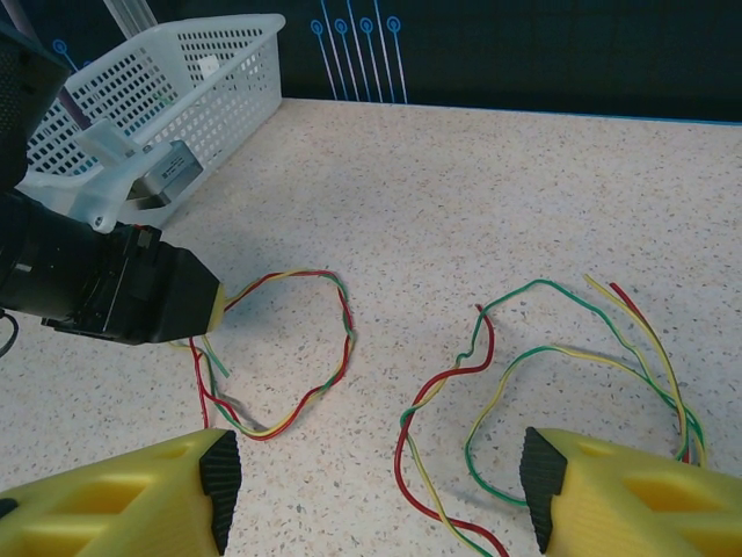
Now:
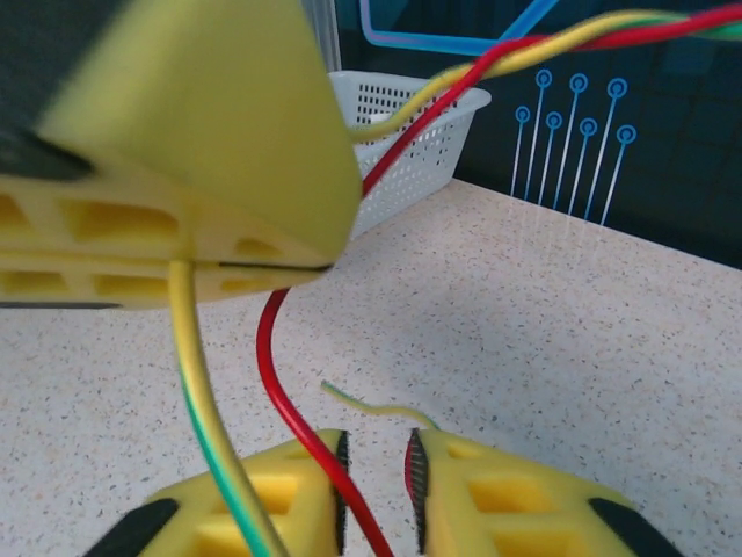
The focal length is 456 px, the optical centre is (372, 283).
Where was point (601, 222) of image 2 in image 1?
[404, 101]
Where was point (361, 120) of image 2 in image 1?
[191, 67]
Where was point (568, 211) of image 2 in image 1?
[380, 100]
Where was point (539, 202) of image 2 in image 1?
[357, 99]
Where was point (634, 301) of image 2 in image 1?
[422, 156]
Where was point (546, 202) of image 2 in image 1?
[362, 97]
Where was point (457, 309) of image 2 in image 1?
[296, 203]
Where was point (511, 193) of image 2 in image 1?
[335, 97]
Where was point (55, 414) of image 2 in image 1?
[13, 375]
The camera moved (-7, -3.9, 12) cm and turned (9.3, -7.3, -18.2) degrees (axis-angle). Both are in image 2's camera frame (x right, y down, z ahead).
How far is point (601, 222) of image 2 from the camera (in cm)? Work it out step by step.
Match in image 1: (404, 101)
Lens distortion: small
Corrected for the turn = (404, 101) rotated by (-9.3, 7.3, 18.2) degrees = (502, 205)
Parallax in x = 502 - 601 = -99 px
Pixels from centre = 502 - 372 = 130 px
Depth = (focal length * move right - pixels from centre * move ahead) / parallax = (456 * (-7) - 130 * 12) / (-99) = (-3192 - 1560) / (-99) = -4752 / (-99) = 48.0 cm
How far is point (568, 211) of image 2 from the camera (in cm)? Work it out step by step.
Match in image 1: (380, 100)
Lens distortion: small
Corrected for the turn = (380, 100) rotated by (-9.3, 7.3, 18.2) degrees = (480, 198)
Parallax in x = 480 - 568 = -88 px
Pixels from centre = 480 - 372 = 108 px
Depth = (focal length * move right - pixels from centre * move ahead) / parallax = (456 * (-7) - 108 * 12) / (-88) = (-3192 - 1296) / (-88) = -4488 / (-88) = 51.0 cm
